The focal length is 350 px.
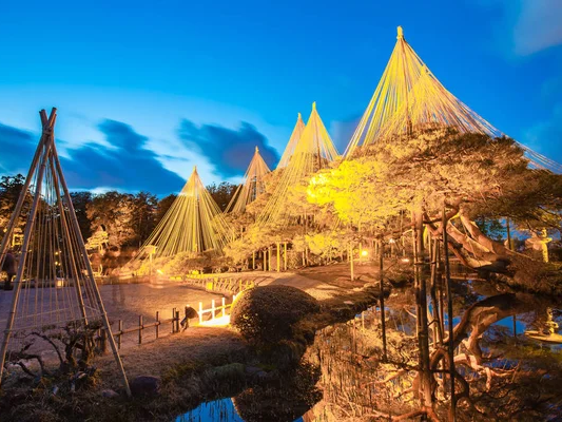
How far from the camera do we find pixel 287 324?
7.46 meters

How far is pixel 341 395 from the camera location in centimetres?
555

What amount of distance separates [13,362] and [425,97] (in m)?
11.1

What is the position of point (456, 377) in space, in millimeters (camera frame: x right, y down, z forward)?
(3041, 2884, 5996)

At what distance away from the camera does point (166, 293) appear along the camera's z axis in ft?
50.3

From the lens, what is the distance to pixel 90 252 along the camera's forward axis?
30.2 meters

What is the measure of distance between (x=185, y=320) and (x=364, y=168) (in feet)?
21.4

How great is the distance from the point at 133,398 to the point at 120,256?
28.9 metres

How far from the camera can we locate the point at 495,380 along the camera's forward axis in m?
5.86

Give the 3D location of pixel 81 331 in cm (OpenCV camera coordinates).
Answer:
(-284, 172, 510)

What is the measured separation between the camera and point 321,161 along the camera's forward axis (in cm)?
1888

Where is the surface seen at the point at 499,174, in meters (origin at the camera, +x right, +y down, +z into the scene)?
(5.94, -0.99, 9.36)

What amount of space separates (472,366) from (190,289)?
12984 mm

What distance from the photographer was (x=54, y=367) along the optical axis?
18.2 feet

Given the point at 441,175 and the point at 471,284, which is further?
the point at 471,284

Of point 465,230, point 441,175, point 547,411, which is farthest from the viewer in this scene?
point 465,230

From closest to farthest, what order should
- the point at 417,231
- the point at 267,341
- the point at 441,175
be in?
the point at 267,341, the point at 441,175, the point at 417,231

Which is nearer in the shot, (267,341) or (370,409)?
(370,409)

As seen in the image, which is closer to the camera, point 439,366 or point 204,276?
point 439,366

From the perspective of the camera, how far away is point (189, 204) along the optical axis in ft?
74.4

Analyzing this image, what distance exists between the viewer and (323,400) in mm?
5377

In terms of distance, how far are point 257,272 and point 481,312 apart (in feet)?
37.7

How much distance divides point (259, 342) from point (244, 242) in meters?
12.8
